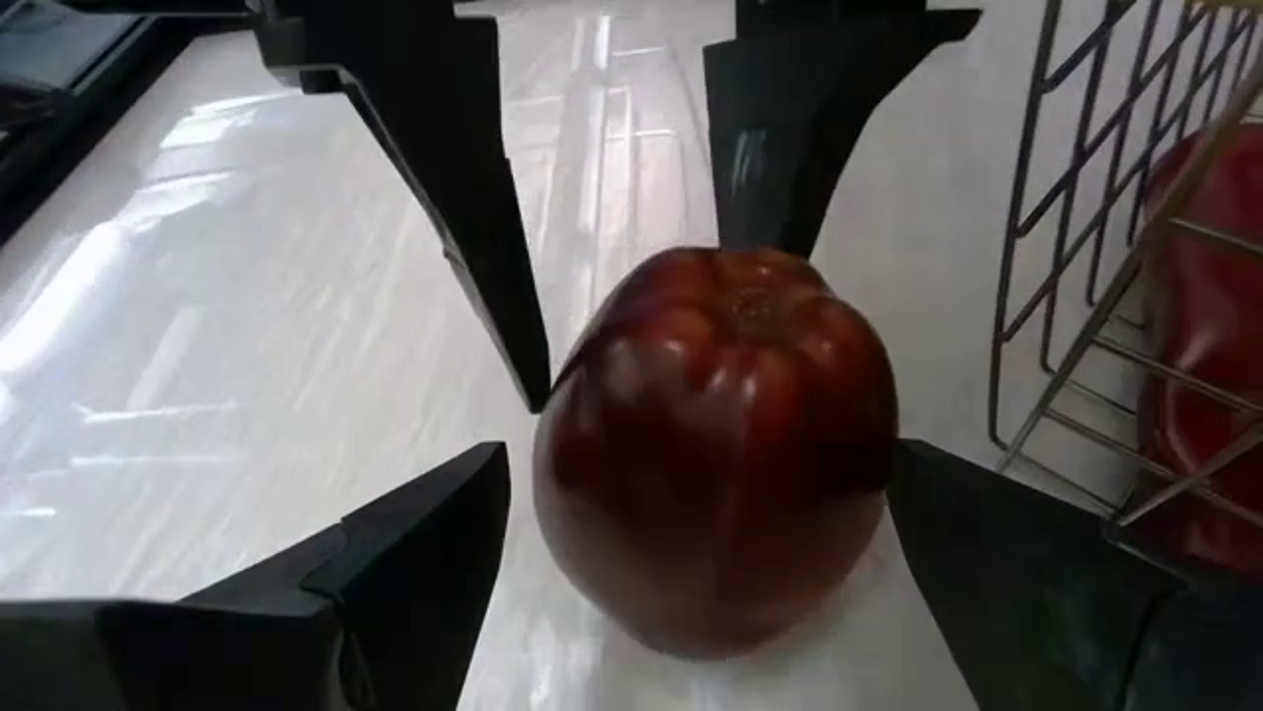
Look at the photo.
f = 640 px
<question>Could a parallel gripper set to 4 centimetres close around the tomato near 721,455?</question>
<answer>No.</answer>
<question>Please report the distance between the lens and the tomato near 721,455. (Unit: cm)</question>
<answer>The depth of the tomato near 721,455 is 9.5 centimetres.</answer>
